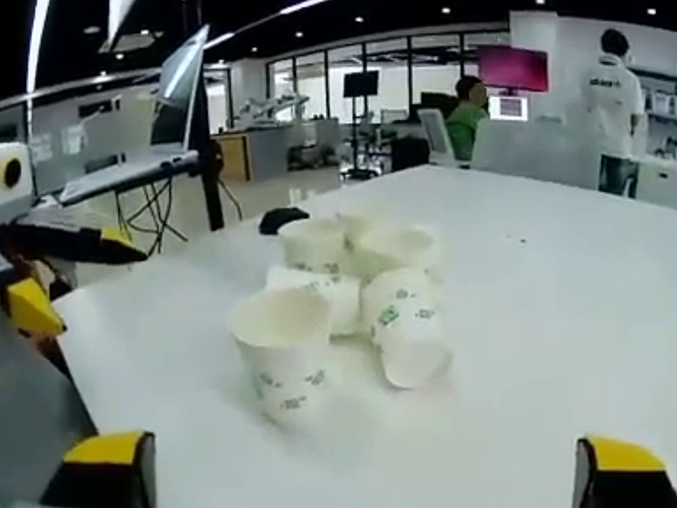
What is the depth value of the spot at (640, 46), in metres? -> 2.882 metres
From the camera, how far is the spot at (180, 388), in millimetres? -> 292 millimetres
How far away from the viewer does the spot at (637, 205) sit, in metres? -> 0.780 metres
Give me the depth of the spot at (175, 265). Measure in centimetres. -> 55.6 centimetres
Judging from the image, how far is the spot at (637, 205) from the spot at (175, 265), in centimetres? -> 112.4 centimetres
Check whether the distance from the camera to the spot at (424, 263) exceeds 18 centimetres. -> yes
